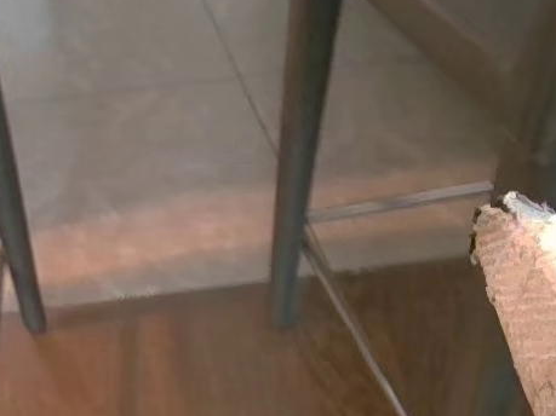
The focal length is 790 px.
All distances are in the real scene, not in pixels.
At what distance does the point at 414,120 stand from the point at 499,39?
1.015 metres

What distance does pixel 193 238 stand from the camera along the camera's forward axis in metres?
1.256

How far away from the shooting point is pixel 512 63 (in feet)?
1.696

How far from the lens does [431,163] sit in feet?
4.747

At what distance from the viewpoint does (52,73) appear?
165.1 centimetres

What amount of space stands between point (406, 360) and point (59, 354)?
0.465m

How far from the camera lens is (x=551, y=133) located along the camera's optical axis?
502 millimetres

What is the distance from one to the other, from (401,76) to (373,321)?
66.8 centimetres

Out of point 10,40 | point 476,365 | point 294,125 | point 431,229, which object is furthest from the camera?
point 10,40

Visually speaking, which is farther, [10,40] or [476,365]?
[10,40]

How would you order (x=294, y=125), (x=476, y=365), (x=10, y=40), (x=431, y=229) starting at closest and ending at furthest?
(x=476, y=365) < (x=294, y=125) < (x=431, y=229) < (x=10, y=40)

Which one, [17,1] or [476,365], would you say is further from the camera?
[17,1]

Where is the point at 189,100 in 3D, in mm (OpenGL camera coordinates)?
(-177, 213, -1579)

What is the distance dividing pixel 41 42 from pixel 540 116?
1466 millimetres

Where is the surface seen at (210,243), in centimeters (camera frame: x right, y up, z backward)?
(-10.8, -5.6, -125.3)

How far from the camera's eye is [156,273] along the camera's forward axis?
1190 millimetres

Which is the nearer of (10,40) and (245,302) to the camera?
(245,302)

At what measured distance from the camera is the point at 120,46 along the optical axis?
1.741 meters

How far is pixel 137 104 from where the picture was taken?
1559 mm

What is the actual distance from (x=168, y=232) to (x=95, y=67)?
22.56 inches

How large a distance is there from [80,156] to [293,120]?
2.081ft

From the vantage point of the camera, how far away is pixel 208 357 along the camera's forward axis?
1.067 metres

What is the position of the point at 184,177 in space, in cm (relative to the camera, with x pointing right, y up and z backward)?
(-16.4, 5.4, -138.1)
